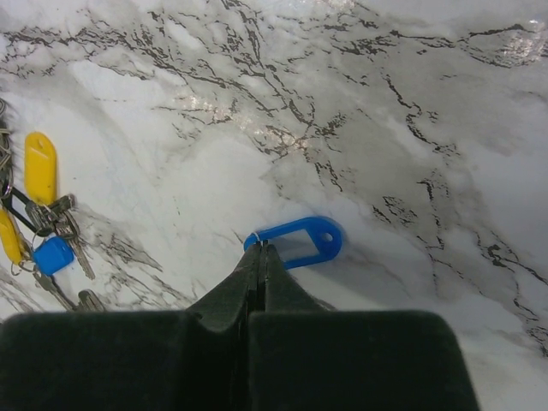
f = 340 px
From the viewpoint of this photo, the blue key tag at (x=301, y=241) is 15 cm away.
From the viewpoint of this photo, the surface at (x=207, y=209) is 16 cm away.
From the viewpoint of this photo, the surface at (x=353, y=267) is 14 cm away.
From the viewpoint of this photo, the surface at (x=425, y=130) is 11 cm away.
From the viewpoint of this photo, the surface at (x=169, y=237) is 18 cm away.
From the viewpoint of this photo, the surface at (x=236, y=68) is 13 cm away.
